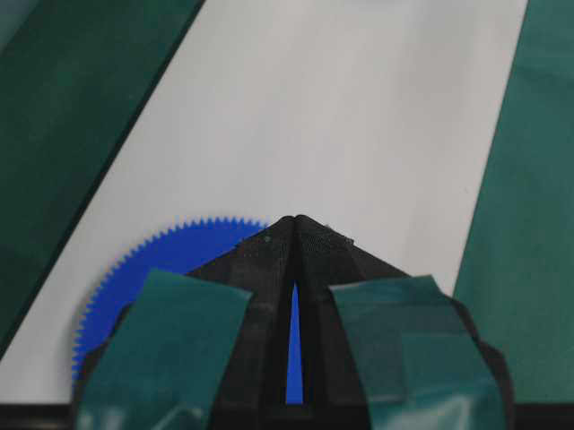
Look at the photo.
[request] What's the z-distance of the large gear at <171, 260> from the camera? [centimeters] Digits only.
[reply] 31.7
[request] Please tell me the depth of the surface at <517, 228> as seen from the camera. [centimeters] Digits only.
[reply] 33.9
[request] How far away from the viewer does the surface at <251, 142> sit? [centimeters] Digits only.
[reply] 35.1
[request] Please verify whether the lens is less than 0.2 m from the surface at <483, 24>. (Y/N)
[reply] N
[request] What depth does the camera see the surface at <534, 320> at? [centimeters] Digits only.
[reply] 31.6
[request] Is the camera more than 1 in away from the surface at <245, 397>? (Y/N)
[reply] Y
